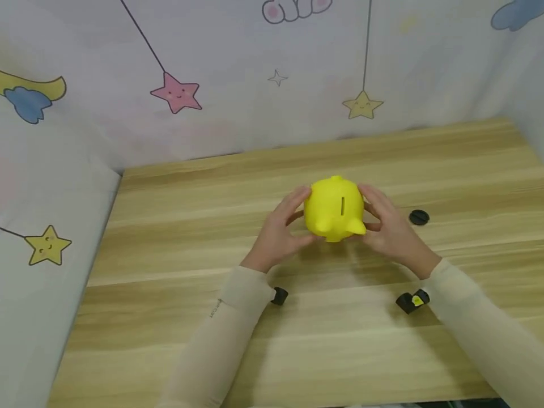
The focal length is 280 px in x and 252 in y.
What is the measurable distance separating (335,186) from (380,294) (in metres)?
0.235

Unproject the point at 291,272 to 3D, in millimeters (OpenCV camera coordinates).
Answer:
(39, 145, 533)

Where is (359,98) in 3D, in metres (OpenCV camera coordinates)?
(0.197, -0.263, 0.611)

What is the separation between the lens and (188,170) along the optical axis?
717 millimetres

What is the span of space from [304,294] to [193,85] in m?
0.513

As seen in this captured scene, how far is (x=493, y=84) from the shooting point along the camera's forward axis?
562 millimetres

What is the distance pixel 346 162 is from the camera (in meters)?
0.635

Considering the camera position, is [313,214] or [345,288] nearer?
[313,214]

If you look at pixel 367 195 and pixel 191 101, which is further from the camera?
pixel 191 101

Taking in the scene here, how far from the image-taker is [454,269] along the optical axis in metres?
0.369

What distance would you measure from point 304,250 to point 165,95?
1.520 ft

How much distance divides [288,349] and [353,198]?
29.5cm

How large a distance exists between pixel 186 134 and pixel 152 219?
0.236 m

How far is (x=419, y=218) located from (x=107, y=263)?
67.0 centimetres

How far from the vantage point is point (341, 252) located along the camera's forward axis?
53.7 cm

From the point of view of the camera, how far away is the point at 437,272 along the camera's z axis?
0.372 m

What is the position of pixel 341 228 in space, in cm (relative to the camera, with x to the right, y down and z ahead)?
(10.7, 4.1, 42.2)

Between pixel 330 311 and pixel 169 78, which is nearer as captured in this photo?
pixel 330 311

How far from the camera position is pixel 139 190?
723 mm

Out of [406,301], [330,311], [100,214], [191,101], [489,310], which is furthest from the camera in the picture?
[100,214]

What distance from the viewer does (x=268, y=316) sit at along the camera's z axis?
49.2 centimetres

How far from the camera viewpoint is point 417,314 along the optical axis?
1.525 feet

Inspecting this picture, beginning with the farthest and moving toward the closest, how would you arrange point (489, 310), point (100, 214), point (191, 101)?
1. point (100, 214)
2. point (191, 101)
3. point (489, 310)
